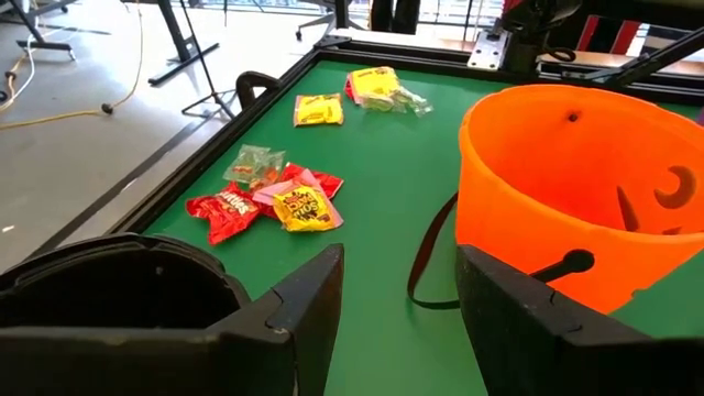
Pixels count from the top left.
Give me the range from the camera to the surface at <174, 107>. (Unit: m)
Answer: 2.32 metres
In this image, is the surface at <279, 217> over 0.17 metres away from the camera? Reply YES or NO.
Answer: YES
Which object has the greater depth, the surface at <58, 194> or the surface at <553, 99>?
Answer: the surface at <58, 194>
